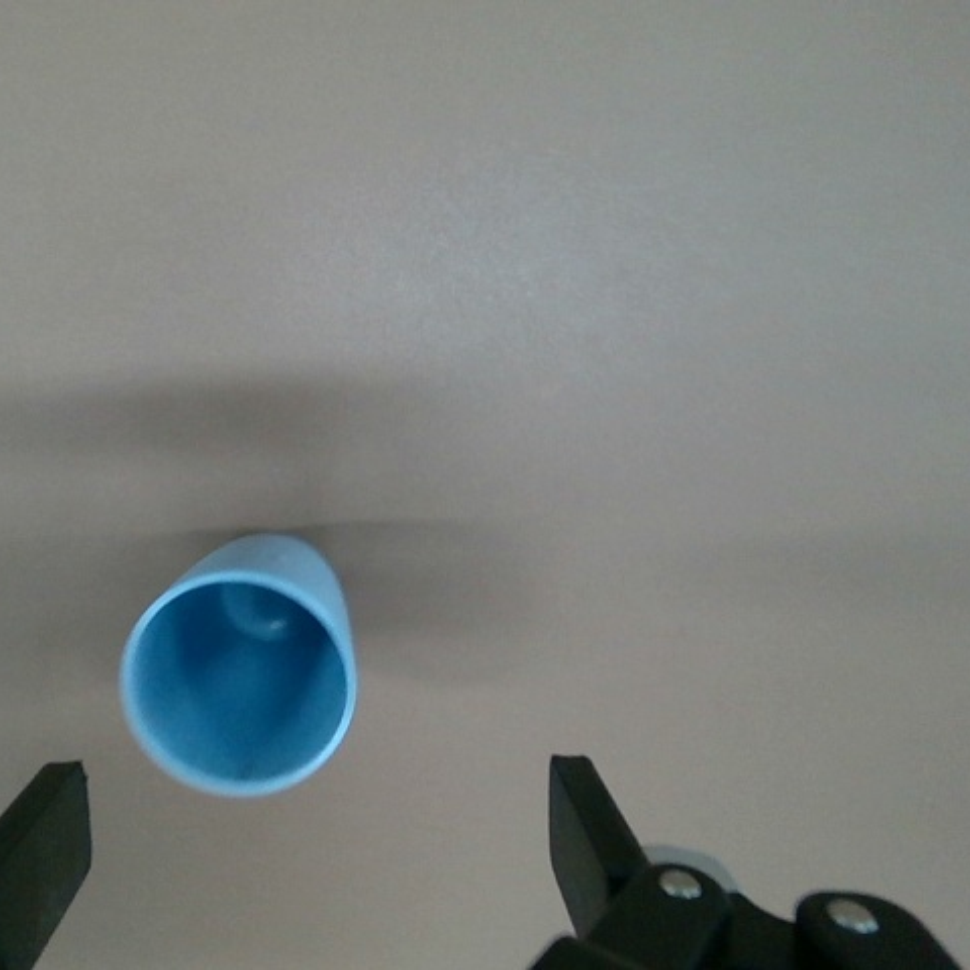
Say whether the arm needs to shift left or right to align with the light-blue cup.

With the gripper as reference, the light-blue cup sits to the left.

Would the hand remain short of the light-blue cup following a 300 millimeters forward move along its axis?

No.

